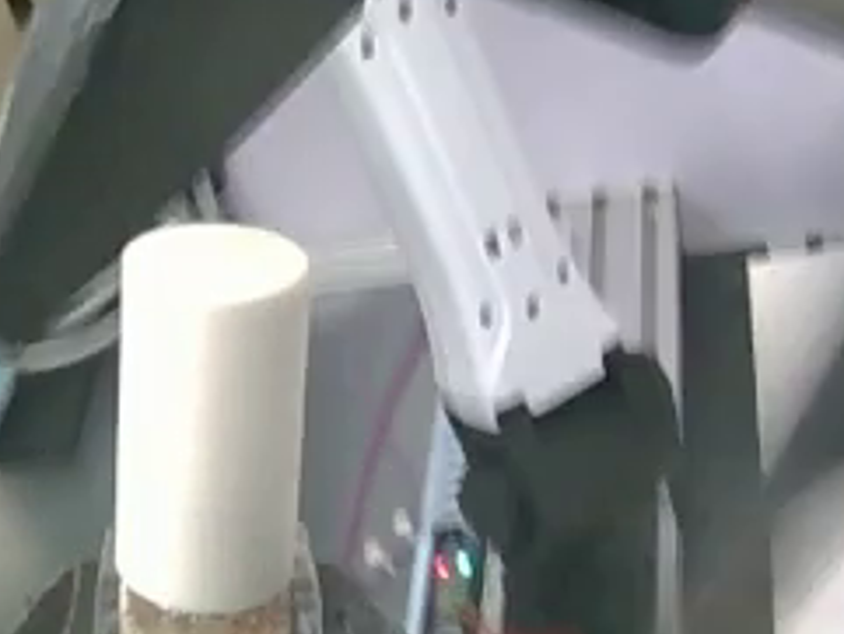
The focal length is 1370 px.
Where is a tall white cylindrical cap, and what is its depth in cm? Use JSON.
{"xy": [211, 292], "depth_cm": 10.6}
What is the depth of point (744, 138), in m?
0.80
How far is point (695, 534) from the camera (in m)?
0.65
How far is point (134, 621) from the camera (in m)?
0.12
